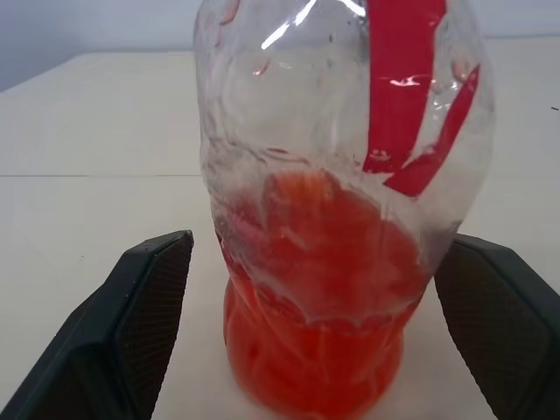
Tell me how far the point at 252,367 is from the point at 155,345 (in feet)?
0.13

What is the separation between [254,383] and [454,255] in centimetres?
6.9

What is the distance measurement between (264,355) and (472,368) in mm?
52

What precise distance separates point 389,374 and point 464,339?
0.115ft

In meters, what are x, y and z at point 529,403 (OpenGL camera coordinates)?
(0.045, -0.035, -0.062)

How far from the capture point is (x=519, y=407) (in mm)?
64

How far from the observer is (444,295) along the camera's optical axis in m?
0.09

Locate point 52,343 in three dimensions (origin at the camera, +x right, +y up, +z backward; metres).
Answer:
(-0.040, -0.023, -0.059)

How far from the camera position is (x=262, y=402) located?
10.7 cm

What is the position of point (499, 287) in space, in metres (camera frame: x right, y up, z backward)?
(0.044, -0.015, -0.069)

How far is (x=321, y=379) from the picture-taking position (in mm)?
91

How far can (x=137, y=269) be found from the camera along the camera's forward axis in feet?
0.23

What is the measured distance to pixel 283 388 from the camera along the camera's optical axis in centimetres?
9.7

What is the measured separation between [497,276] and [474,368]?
0.02m

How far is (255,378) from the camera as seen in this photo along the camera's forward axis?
0.10 metres

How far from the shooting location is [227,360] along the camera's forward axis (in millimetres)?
117

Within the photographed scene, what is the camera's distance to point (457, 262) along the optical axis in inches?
3.25
